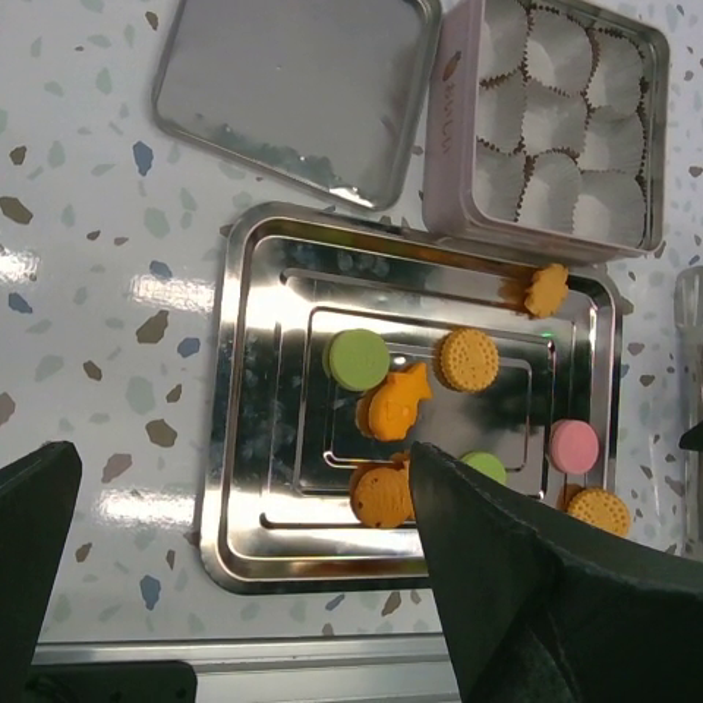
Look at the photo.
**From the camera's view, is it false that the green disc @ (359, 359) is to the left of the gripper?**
yes

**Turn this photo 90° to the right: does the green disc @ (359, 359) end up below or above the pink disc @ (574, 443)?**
above

